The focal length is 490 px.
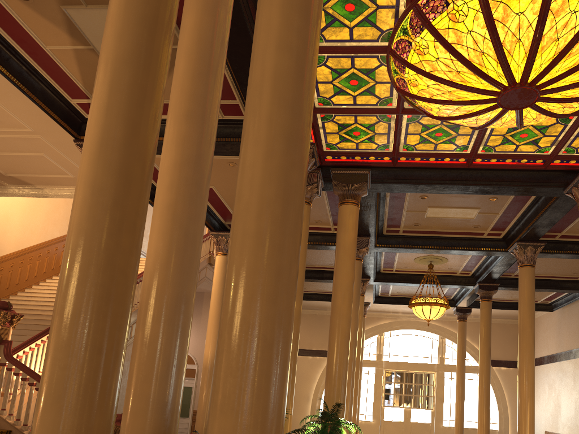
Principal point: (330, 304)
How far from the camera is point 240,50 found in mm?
5482

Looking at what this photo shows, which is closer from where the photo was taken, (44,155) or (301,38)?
(301,38)

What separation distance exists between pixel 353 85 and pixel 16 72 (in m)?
4.38

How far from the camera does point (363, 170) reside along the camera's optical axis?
8.12m

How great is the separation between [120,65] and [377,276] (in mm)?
13744

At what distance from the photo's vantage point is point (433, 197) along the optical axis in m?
9.84

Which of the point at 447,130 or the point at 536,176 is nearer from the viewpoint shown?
the point at 447,130

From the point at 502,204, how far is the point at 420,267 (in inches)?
204

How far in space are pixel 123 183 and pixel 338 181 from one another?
6027mm

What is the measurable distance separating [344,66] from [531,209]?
5.64m

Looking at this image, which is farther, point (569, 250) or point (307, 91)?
point (569, 250)

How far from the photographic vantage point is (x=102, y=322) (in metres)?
2.29

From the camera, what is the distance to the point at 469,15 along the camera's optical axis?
4.74m

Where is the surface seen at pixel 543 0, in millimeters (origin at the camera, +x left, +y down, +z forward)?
(-1917, -2771, 4475)

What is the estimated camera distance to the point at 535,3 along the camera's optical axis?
4509 mm

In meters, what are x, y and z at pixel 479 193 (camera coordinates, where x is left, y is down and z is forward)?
(-2.67, -1.99, 8.79)

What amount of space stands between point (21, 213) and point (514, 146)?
12366 mm

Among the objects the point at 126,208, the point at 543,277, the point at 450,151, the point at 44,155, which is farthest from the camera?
the point at 543,277

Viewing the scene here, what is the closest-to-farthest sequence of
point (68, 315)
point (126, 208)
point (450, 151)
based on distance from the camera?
1. point (68, 315)
2. point (126, 208)
3. point (450, 151)

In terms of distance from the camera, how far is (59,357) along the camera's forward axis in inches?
87.7

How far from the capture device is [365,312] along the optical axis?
1958cm

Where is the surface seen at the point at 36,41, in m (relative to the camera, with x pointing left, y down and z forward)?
(3.59, -3.19, 5.97)

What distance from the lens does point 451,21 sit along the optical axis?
15.9ft
